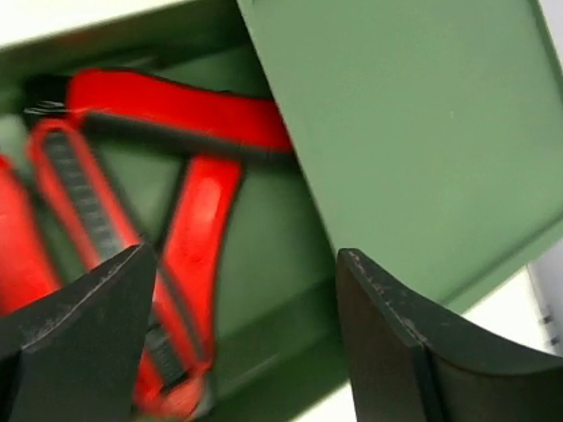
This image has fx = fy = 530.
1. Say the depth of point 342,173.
~22.8 centimeters.
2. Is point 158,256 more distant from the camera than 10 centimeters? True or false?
True.
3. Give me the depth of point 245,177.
~27.3 centimeters.
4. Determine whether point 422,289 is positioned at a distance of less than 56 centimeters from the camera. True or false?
True.
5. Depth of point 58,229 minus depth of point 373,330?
~12.6 centimeters.
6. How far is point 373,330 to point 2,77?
~18.0 centimeters.
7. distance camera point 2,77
~20.4 centimeters.
